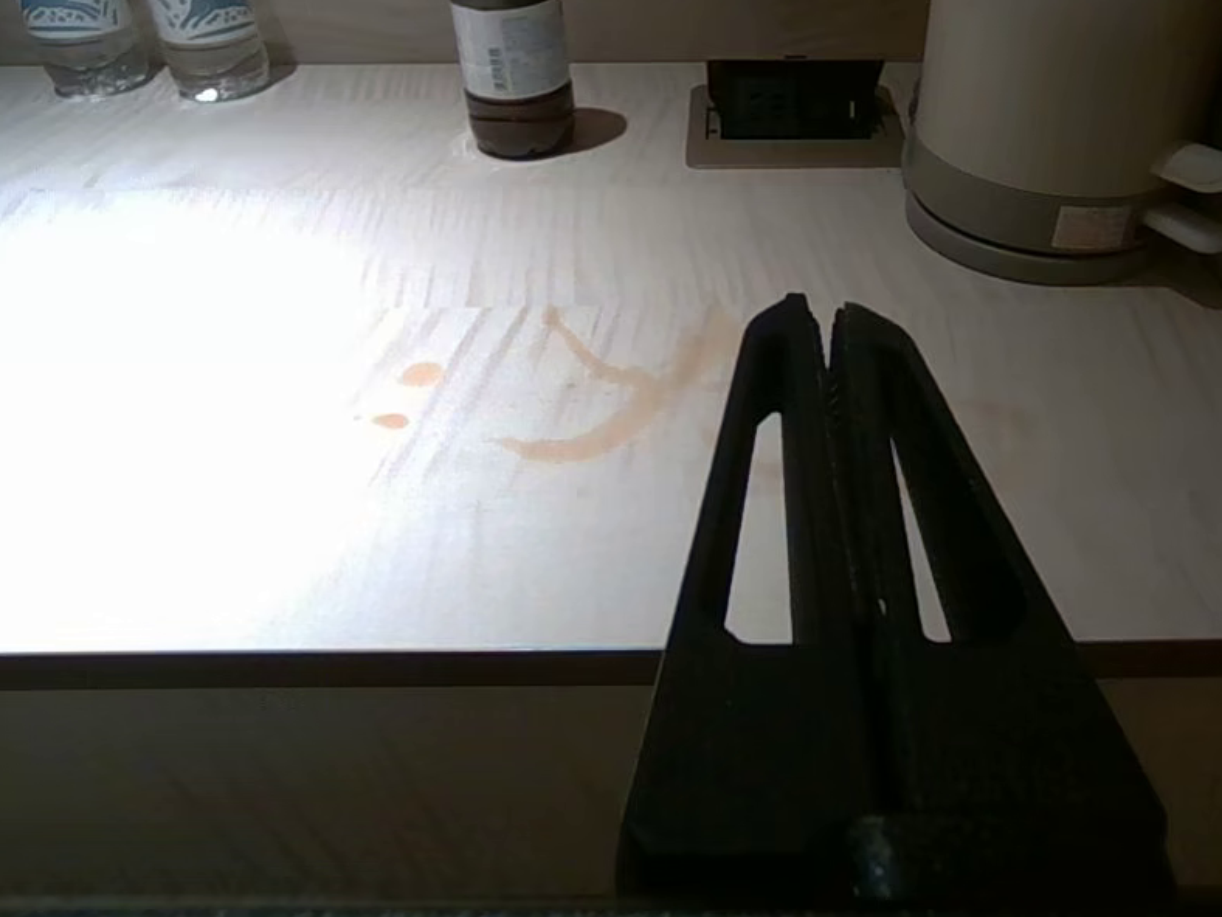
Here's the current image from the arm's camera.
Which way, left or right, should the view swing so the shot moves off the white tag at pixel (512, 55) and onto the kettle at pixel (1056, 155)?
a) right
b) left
a) right
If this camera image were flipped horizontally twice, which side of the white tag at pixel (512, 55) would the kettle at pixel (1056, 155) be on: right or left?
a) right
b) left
a) right
